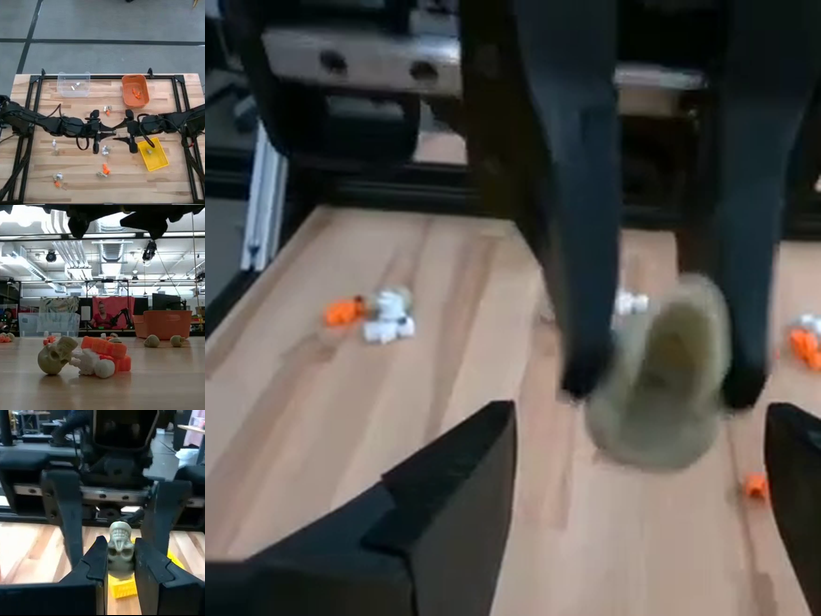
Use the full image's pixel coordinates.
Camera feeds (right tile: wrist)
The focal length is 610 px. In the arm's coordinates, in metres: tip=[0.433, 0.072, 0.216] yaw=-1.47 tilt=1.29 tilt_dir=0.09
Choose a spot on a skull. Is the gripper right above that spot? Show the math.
Skull: at (660, 390)
Where the gripper would land: (653, 436)
Error right in the picture ≈ -0.002 m
Error up in the picture ≈ -0.014 m, ignoring height (the point only appears above the landing spot because of the viewpoint)
Picture right, in the arm's axes = (cos(yaw), sin(yaw)) = (cos(-1.47), sin(-1.47)) = (0.101, -0.995)
Picture up, in the arm's axes = (-sin(yaw), cos(yaw)) = (0.995, 0.101)
Move = error right · picture right + error up · picture up = -0.002 · (0.101, -0.995) + (-0.014) · (0.995, 0.101) = (-0.014, 0.001) m
Goal = tip + move = (0.433, 0.072) + (-0.014, 0.001) = (0.419, 0.073) m
Length of the move = √((-0.014)² + 0.001²) = 0.014 m
Lined up (within 0.02 m)? 0.014 < 0.02, so yes
